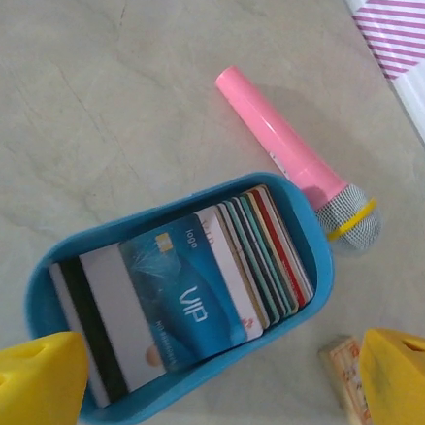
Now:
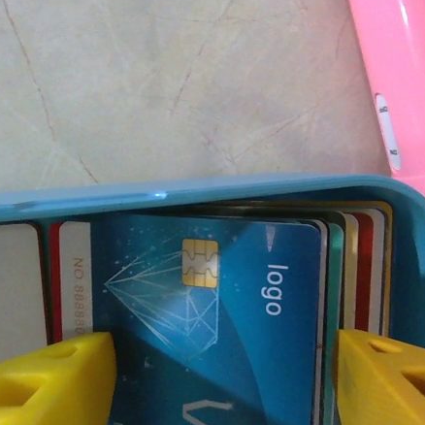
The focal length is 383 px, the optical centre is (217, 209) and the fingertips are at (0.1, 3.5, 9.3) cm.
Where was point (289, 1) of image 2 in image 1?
[222, 130]
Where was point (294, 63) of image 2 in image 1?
[233, 152]
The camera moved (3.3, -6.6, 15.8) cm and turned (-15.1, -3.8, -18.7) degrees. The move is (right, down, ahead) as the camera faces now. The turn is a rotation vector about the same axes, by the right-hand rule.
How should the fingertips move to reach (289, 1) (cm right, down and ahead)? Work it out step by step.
In image 1: (222, 130)
Lens distortion: small
With the camera's turn undone = (222, 130) rotated by (15.1, 3.8, 18.7) degrees = (294, 28)
Parallax in y = 28 - 1 = 27 px
Pixels from centre = 28 - 209 = -181 px
Depth = (focal length · move down - pixels from centre · move ahead) / parallax = (383 · (-6.6) - (-181) · 15.8) / 27 = (-2527.8 - (-2859.8)) / 27 = 332 / 27 = 12.3 cm
Right of the camera = (x - centre x) · depth / focal length = (289 - 217) · 12.3 / 383 = 2.3 cm
Down from the camera = (y - centre y) · depth / focal length = (1 - 209) · 12.3 / 383 = -6.7 cm
Offset = (right, down, depth) - fingertips = (2.3, -6.7, 12.3) - (0.1, 3.5, 9.3) = (2.2, -10.2, 3.0) cm
Is that point where the fingertips would close? no
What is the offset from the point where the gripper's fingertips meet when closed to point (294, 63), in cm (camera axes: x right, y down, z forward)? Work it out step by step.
In image 1: (233, 152)
Lens distortion: small
With the camera's turn undone = (233, 152) rotated by (15.1, 3.8, 18.7) degrees = (297, 57)
Parallax in y = 57 - 63 = -6 px, too small to triangulate
Depth ≈ 12.7 cm
Right of the camera = (x - centre x) · depth / focal length = (294 - 217) · 12.7 / 383 = 2.6 cm
Down from the camera = (y - centre y) · depth / focal length = (63 - 209) · 12.7 / 383 = -4.8 cm
Offset = (right, down, depth) - fingertips = (2.6, -4.8, 12.7) - (0.1, 3.5, 9.3) = (2.5, -8.3, 3.4) cm
Is that point where the fingertips would close? no
